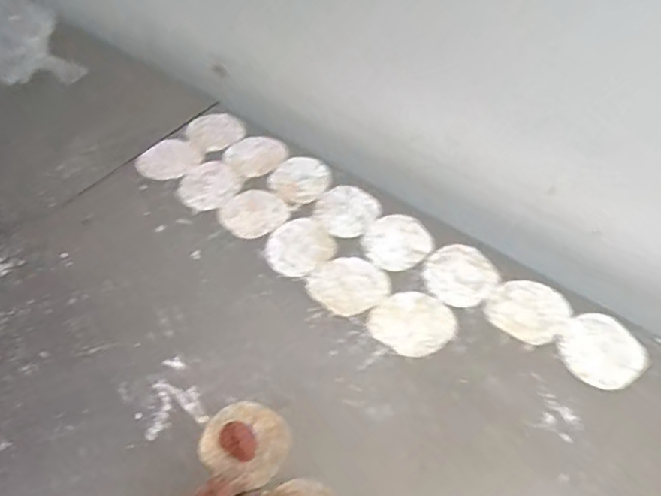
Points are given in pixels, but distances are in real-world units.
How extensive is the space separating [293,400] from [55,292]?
1.041 ft

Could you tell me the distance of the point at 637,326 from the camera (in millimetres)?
655

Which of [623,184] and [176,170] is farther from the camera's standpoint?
[176,170]

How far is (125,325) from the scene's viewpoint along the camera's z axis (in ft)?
2.13

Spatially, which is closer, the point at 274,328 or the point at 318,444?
the point at 318,444

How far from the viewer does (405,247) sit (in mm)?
714

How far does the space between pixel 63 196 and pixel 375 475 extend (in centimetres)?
56.3

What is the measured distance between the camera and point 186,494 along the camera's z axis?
1.727 ft

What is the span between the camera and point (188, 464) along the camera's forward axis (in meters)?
0.55

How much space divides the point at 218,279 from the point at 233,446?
20.9cm

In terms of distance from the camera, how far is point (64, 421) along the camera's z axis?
0.57 metres

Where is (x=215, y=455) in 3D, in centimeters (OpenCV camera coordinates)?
(-10.9, 19.7, 54.9)

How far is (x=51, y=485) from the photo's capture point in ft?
1.73

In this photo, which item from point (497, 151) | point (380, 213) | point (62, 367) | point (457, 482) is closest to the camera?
point (457, 482)

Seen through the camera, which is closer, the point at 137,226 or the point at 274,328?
the point at 274,328

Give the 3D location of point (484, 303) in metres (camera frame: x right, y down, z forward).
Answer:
(0.173, 0.063, 0.671)

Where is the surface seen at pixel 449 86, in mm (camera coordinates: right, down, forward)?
(139, -189, 694)

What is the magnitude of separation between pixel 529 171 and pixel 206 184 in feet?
1.35

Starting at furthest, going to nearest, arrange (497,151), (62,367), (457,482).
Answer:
1. (497,151)
2. (62,367)
3. (457,482)

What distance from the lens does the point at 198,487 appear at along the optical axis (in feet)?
1.74

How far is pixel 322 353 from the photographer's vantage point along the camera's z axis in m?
0.62

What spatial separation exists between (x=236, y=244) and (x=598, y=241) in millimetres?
417

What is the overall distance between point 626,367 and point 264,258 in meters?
0.41
